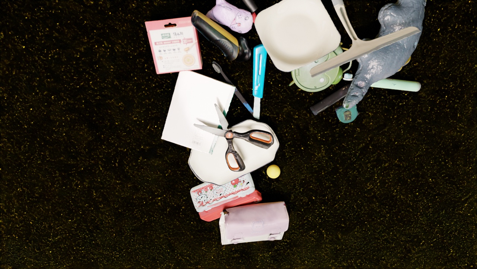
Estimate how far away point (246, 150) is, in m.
0.97
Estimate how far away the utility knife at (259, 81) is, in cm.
89.3
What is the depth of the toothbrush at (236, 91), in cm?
90.1
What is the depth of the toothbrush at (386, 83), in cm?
88.3
